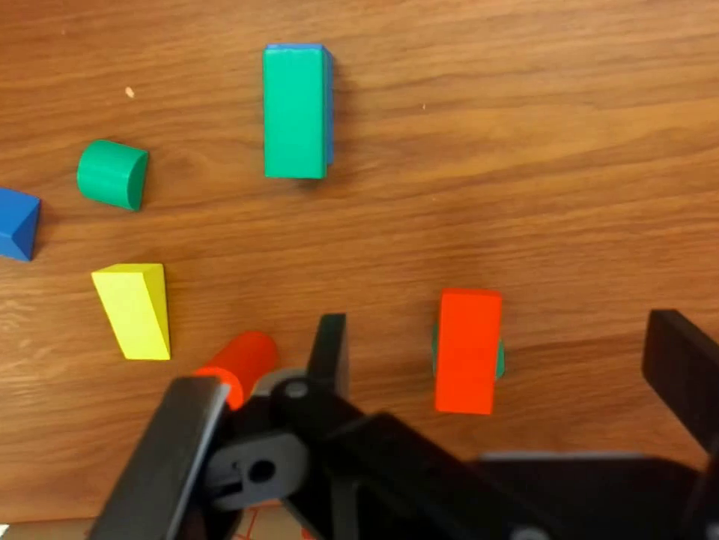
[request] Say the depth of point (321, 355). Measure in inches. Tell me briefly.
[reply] Roughly 5.2 inches from the viewpoint.
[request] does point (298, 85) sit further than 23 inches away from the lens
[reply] Nope
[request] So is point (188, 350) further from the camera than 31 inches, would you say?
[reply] Nope
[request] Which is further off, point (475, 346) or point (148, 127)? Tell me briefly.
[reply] Looks like point (148, 127).
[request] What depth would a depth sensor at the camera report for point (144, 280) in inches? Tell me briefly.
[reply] Roughly 12.5 inches.
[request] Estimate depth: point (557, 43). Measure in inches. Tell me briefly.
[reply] It's about 11.1 inches away.
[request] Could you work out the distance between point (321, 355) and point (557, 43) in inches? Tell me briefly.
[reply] 9.3 inches or so.
